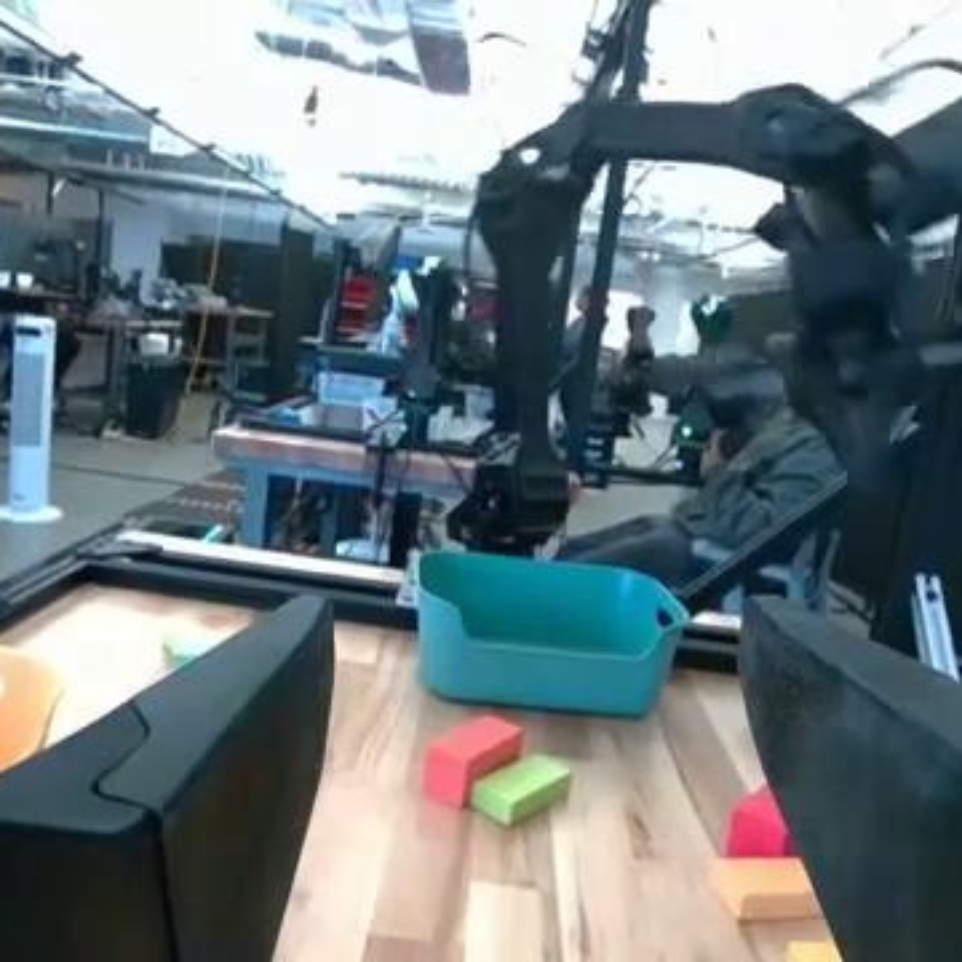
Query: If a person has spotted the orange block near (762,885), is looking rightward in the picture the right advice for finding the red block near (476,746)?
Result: no
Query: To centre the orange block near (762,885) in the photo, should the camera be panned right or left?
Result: right
